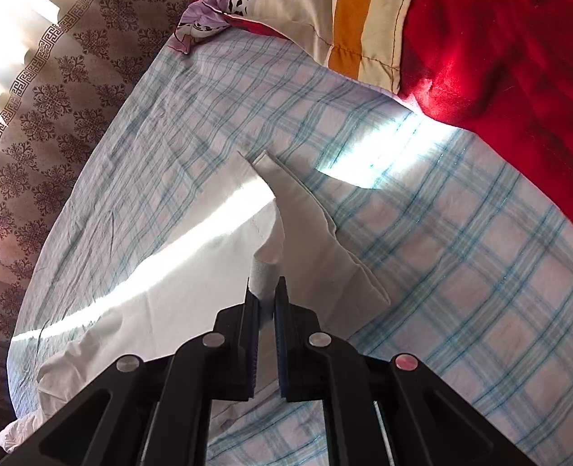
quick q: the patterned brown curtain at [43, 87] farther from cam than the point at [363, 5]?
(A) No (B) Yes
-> B
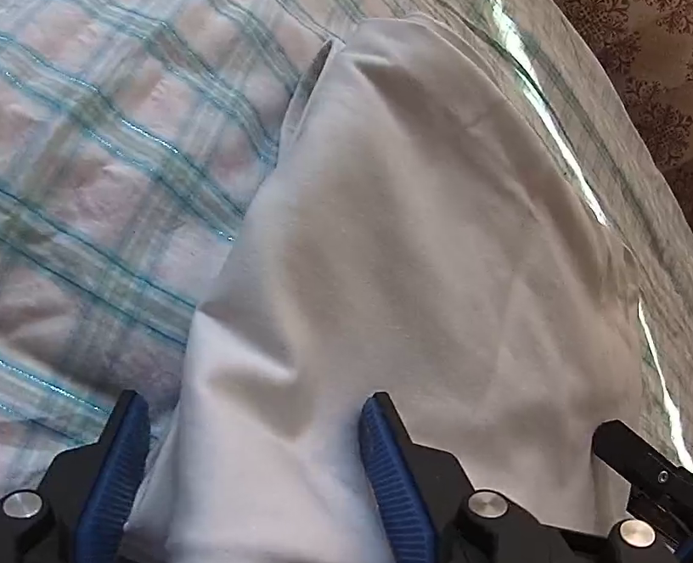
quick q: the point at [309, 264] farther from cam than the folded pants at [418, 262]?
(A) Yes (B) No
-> B
